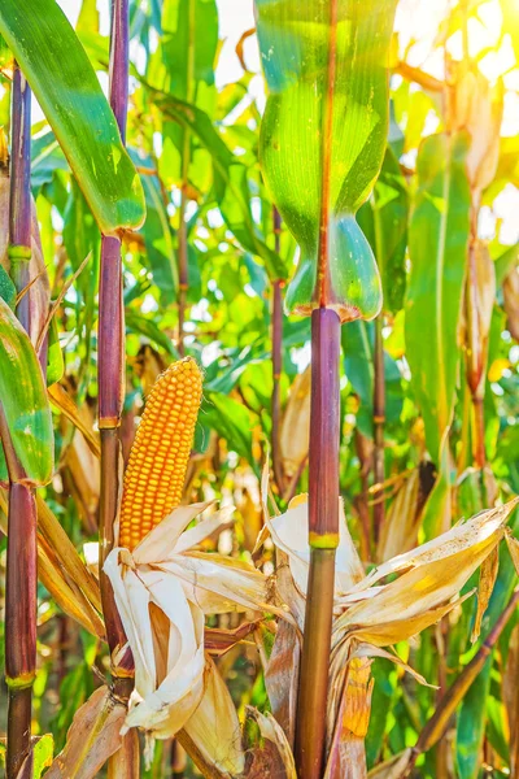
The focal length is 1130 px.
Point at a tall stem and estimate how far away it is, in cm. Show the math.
Location: (277, 360)
Endpoints: (274, 207), (282, 492)
Apparent span = √((282 − 274)² + (492 − 207)²) = 285 px
Actual span ≈ 42.0 cm
Depth = focal length × actual span / apparent span = 1130 × 42.0 / 285 = 166.5 cm
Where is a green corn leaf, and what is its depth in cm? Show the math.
Location: (436, 299)
Endpoints: (432, 532), (440, 135)
Apparent span = √((440 − 432)² + (532 − 135)²) = 397 px
Actual span ≈ 48.8 cm
Depth = focal length × actual span / apparent span = 1130 × 48.8 / 397 = 138.9 cm
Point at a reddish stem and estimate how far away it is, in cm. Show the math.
Location: (319, 542)
Endpoints: (312, 775), (327, 312)
Apparent span = √((327 − 312)² + (775 − 312)²) = 463 px
Actual span ≈ 35.1 cm
Depth = focal length × actual span / apparent span = 1130 × 35.1 / 463 = 85.7 cm
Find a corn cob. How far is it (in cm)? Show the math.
Location: (160, 451)
Endpoints: (131, 548), (188, 357)
Apparent span = √((188 − 131)² + (548 − 357)²) = 199 px
Actual span ≈ 16.7 cm
Depth = focal length × actual span / apparent span = 1130 × 16.7 / 199 = 94.8 cm
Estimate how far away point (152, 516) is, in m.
0.956
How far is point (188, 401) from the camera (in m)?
0.950
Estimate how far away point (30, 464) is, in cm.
93.7
